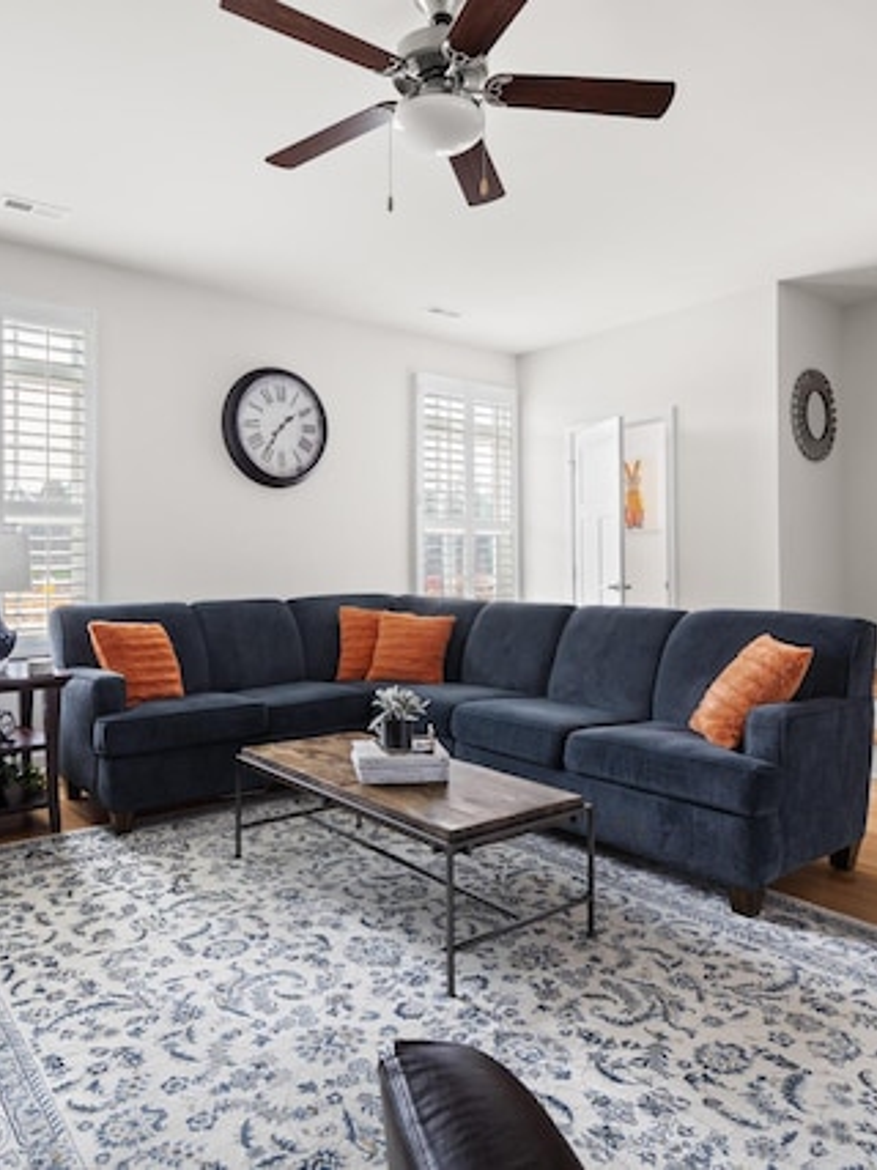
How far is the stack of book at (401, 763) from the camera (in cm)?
263.7
